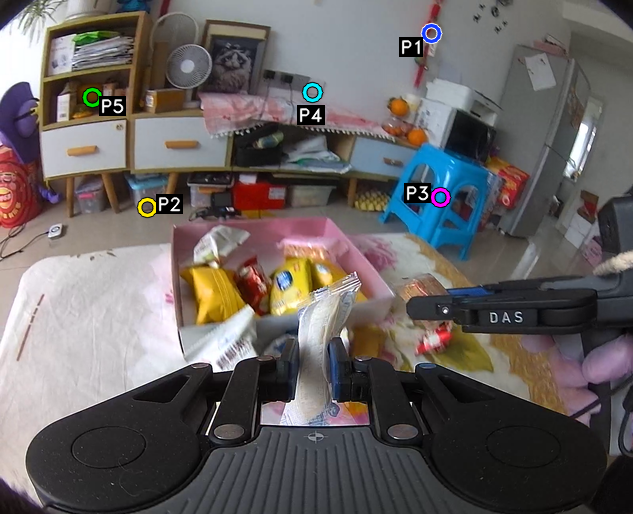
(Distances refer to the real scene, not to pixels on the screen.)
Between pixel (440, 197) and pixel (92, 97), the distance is 1461 millimetres.
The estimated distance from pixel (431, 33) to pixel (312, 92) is 823 millimetres.
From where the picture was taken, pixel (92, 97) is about 775 millimetres away.
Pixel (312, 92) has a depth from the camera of 1290 millimetres.
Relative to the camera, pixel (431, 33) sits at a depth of 1237 millimetres.
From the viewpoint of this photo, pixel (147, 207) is 1061 millimetres away.
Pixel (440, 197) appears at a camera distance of 1117 millimetres.
